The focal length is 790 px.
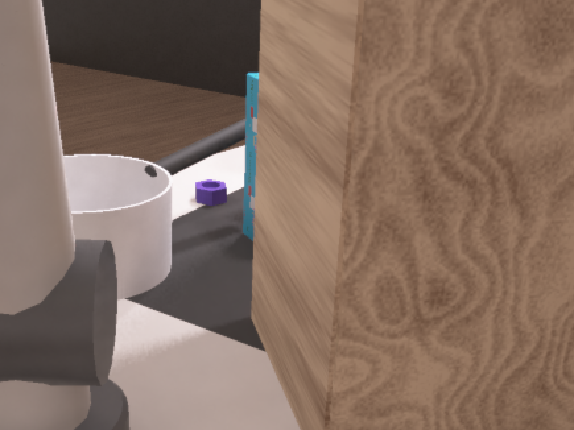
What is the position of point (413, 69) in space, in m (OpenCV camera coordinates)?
(0.071, -0.081, 0.444)

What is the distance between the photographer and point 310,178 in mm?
530

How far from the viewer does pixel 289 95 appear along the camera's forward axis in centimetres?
57.0

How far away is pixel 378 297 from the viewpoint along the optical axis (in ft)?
1.63

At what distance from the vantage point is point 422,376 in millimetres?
530

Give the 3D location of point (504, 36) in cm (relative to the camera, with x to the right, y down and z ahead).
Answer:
(12.3, -10.1, 45.1)

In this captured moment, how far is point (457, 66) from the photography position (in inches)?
17.73

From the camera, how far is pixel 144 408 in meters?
0.61

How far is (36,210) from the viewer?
1.434 feet

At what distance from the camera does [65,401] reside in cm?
51.3

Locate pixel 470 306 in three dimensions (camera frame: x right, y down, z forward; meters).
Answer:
(0.121, 0.060, 0.518)

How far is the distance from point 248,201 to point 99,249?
0.42 metres

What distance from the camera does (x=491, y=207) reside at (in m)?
0.49
